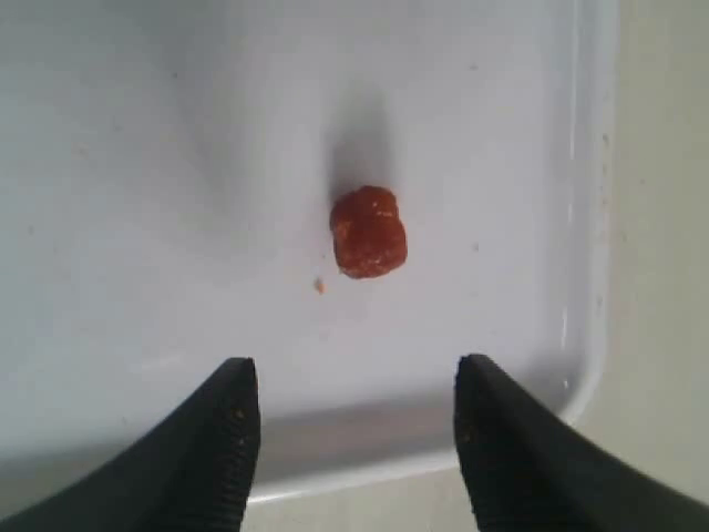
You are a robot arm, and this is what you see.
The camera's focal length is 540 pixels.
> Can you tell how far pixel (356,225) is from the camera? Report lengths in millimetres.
Roughly 138 mm.
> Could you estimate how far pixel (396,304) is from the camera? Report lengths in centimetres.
Roughly 16.4 cm.
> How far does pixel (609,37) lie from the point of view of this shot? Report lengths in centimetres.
Roughly 17.4 cm.
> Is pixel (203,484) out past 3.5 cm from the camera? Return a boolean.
True
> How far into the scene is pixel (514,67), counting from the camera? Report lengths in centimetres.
Roughly 16.4 cm.
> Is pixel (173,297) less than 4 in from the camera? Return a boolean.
False
